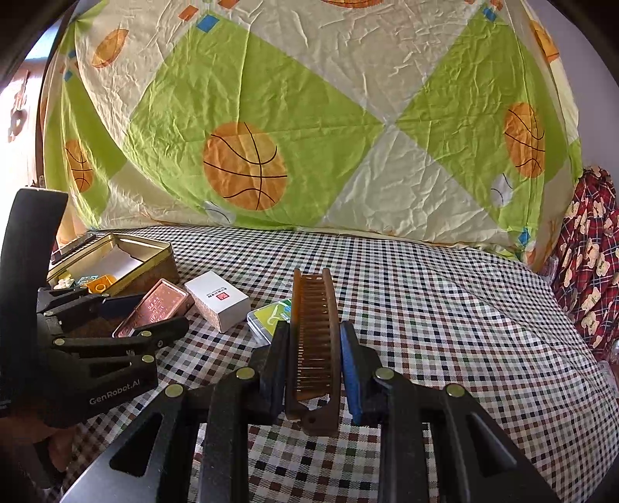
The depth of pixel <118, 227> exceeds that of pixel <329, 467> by 332 millimeters.
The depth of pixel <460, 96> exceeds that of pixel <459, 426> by 221 millimeters.
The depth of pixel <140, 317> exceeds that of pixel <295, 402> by 63 millimeters.
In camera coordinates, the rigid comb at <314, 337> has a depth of 112 millimeters.
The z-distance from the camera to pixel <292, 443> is 127 millimeters.
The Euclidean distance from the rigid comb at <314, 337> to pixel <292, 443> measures 87 millimeters.
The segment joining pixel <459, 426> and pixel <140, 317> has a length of 206 millimeters.
